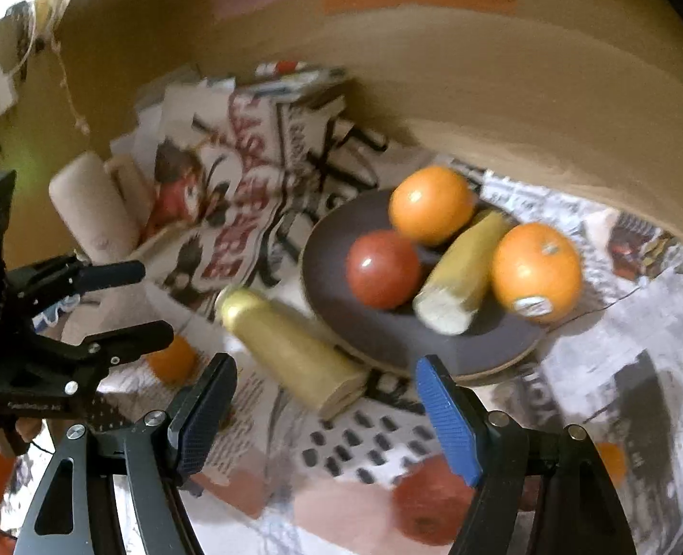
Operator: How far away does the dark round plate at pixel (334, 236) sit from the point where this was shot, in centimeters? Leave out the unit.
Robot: 25
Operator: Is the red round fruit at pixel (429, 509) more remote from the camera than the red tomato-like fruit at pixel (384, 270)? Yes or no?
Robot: no
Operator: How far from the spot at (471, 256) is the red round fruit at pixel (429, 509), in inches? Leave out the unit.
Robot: 6
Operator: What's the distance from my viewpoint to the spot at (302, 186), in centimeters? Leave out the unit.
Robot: 29
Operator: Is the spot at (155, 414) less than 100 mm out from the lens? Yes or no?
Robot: yes
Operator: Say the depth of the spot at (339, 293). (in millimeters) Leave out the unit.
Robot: 207
